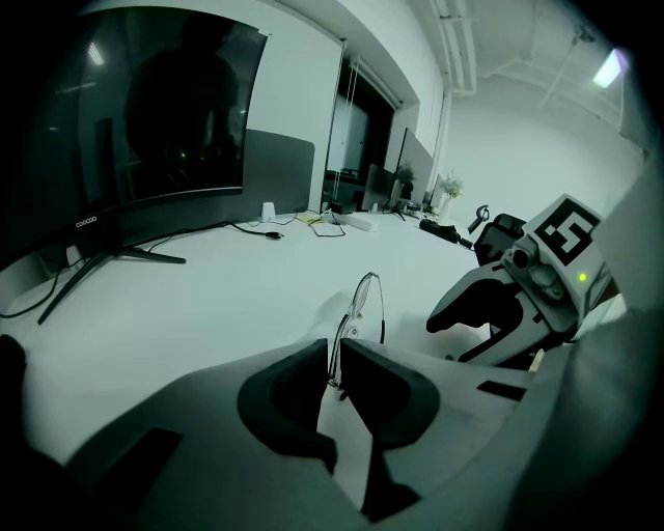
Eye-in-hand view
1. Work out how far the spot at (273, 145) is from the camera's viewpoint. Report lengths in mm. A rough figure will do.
359 millimeters
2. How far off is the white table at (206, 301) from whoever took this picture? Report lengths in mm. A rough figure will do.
170 millimeters
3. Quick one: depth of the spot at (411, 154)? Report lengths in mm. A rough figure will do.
713 millimeters
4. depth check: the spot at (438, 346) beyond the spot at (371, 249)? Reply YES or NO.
NO
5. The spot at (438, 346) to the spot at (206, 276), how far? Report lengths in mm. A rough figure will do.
347 millimeters
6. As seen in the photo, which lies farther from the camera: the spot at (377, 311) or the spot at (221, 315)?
The spot at (377, 311)
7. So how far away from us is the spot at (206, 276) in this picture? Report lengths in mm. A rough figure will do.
207 millimeters
